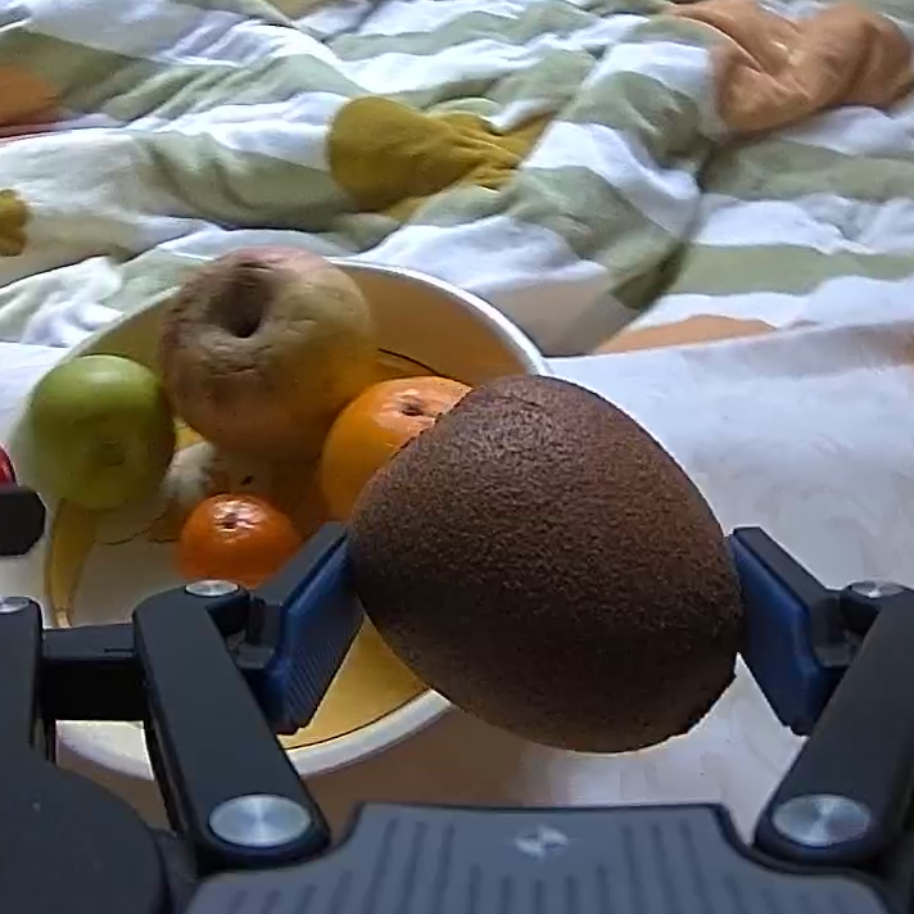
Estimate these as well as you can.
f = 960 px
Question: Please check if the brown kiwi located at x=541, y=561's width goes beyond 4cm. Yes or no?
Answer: yes

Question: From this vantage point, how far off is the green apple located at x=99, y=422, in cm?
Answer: 27.9cm

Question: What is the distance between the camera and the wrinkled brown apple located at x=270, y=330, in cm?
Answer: 28.0cm

